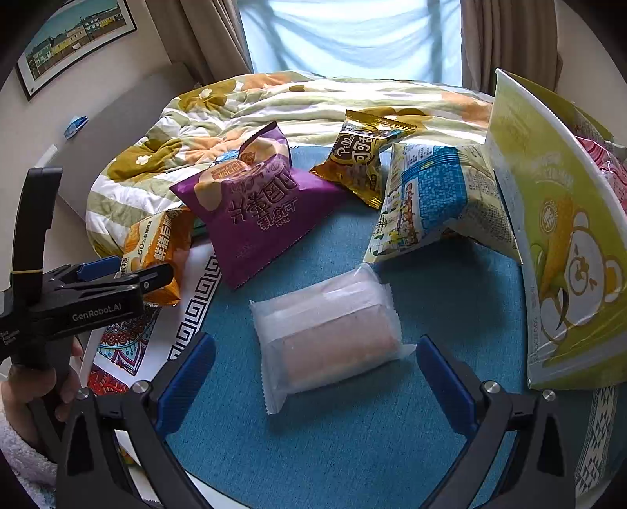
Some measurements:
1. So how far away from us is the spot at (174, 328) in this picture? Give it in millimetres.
The camera is 193 millimetres from the spot at (174, 328).
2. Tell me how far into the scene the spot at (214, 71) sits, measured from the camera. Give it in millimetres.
Somewhere near 954 millimetres.
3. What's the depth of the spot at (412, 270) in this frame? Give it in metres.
It's about 0.178 metres away.
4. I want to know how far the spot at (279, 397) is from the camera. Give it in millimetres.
Around 134 millimetres.
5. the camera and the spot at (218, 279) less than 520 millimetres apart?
yes
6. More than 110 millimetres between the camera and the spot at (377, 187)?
yes
